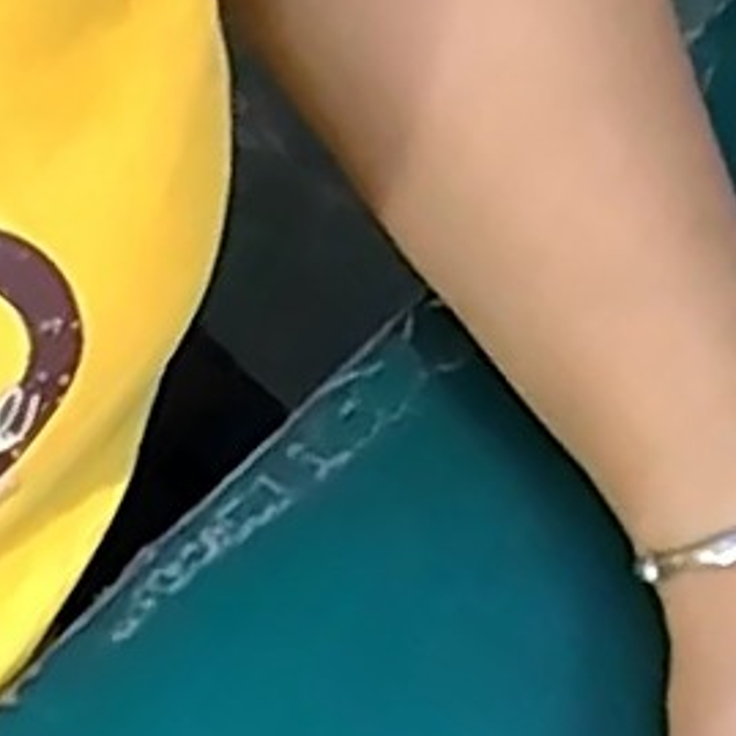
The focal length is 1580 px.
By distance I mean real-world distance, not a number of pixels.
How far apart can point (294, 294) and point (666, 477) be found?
0.262 m

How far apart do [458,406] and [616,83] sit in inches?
3.66

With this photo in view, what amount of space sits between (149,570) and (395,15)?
0.443 ft

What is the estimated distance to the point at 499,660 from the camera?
13.80 inches

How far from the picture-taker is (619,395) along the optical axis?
12.82 inches

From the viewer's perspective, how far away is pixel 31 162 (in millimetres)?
234

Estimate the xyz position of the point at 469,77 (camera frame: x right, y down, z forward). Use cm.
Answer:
(2.1, -5.9, 32.4)

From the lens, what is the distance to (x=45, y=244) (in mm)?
244

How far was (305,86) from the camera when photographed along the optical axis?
13.76 inches

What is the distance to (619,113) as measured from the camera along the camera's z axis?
322 millimetres

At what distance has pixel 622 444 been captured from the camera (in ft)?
1.082

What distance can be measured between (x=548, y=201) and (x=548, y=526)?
8.0cm

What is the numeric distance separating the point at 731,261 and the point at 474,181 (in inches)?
2.21

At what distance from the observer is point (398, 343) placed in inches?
15.29

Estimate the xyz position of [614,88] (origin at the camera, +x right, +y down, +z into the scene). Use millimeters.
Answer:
(50, -57, 322)

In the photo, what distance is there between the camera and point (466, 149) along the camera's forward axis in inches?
12.98

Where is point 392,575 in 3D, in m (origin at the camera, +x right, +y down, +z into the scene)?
(0.006, 0.048, 0.361)
